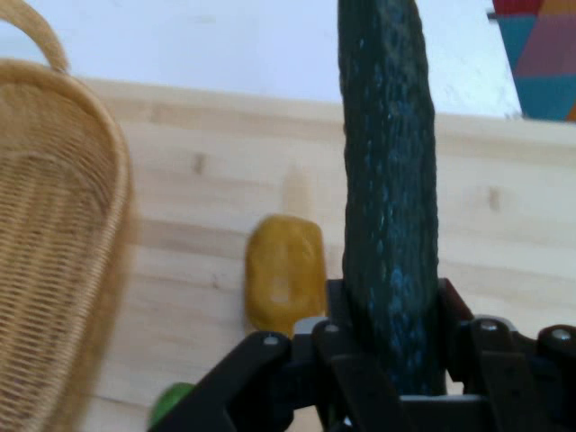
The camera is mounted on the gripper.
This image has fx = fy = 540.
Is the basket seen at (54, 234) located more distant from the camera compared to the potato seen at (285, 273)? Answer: Yes
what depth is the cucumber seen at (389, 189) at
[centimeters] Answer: 15.4cm
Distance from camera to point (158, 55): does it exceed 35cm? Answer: Yes
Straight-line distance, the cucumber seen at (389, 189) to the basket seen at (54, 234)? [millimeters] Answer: 365mm
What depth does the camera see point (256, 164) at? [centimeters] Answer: 46.4cm
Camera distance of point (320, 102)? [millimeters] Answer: 490mm
